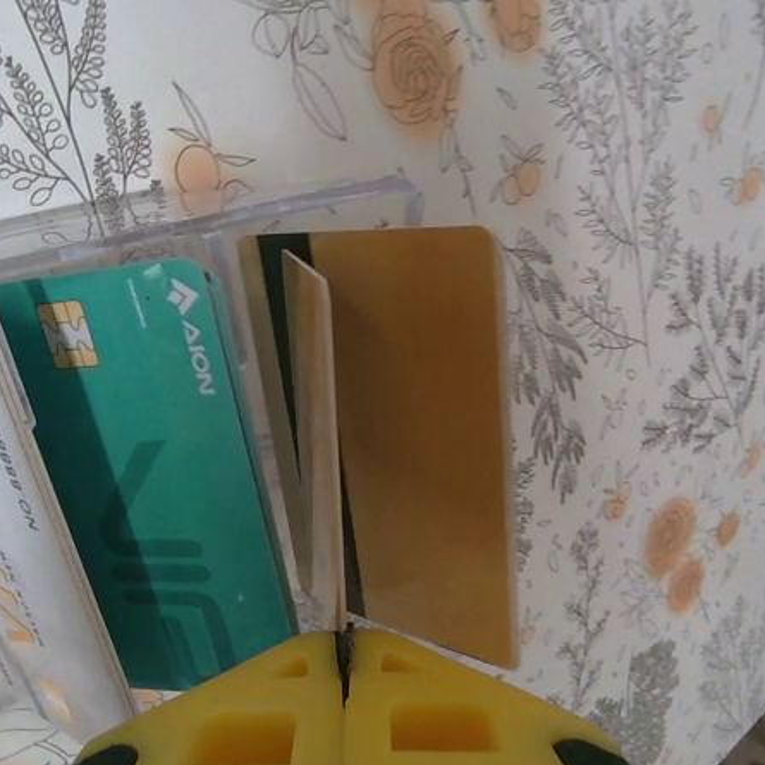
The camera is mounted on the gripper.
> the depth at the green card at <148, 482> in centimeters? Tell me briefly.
Depth: 11.6 centimeters.
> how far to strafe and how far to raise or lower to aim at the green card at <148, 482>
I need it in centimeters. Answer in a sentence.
The offset is 3.3 centimeters to the left and 1.2 centimeters up.
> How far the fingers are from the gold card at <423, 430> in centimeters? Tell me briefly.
4.5 centimeters.
